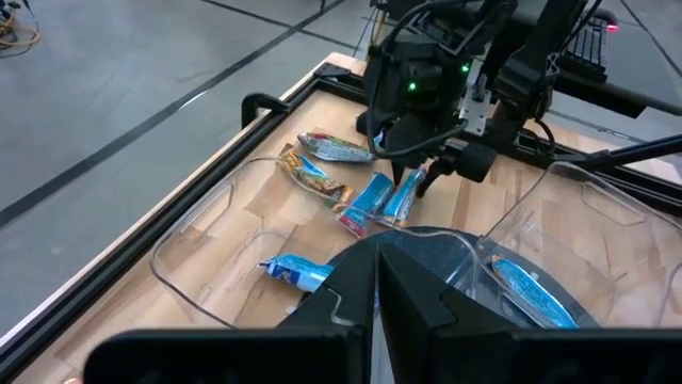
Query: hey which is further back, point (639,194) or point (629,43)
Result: point (629,43)
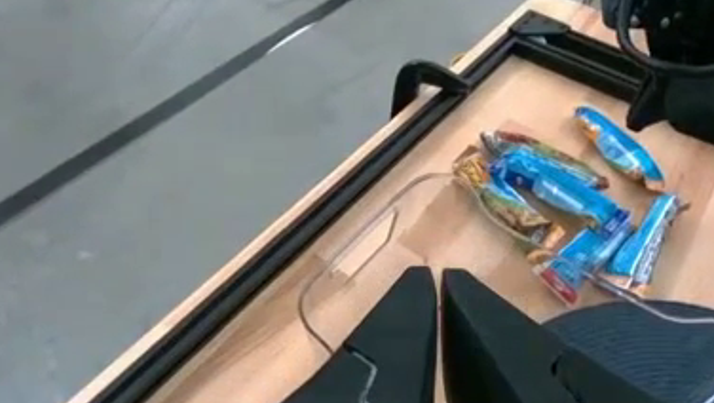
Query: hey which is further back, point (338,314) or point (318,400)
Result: point (338,314)
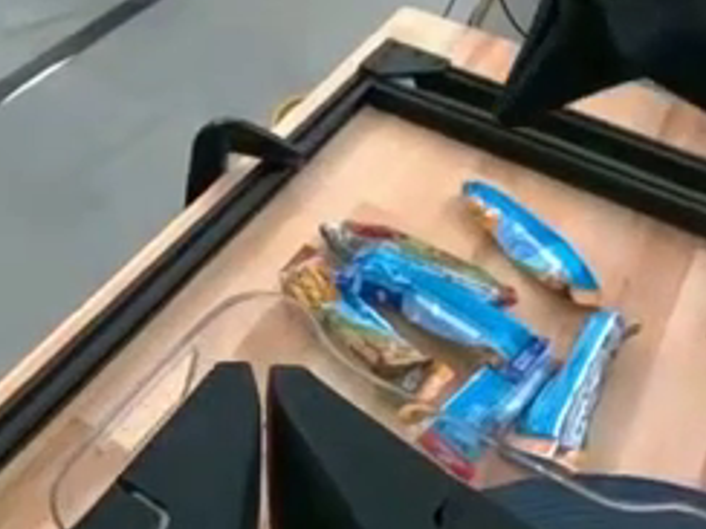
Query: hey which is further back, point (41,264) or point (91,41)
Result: point (91,41)
